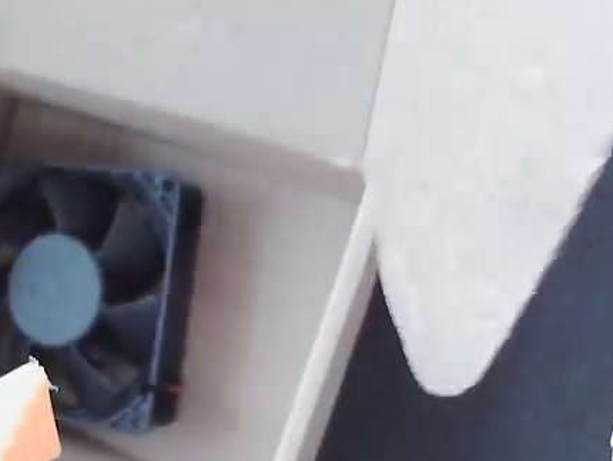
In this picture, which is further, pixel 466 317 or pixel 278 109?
pixel 278 109

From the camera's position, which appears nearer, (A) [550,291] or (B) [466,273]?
(B) [466,273]

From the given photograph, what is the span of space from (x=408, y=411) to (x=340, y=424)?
0.087 ft

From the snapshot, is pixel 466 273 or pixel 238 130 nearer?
pixel 466 273

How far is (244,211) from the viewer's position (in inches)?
11.84

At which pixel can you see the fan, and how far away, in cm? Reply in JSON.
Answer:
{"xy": [74, 293], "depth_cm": 27.1}

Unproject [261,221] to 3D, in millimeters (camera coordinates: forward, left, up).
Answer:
(300, 17, 3)

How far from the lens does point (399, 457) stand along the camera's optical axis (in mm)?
289

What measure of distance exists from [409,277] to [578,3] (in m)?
0.084

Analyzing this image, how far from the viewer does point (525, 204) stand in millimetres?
119

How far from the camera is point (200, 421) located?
0.298m

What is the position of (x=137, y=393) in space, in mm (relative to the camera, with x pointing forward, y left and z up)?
(279, 62, -59)

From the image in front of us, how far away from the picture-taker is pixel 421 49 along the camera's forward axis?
161 millimetres

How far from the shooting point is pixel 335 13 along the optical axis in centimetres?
18.6

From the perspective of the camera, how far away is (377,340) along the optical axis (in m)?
0.294

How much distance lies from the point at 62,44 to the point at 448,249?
0.133 m

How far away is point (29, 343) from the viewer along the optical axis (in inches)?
11.29

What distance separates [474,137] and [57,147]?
0.224 metres
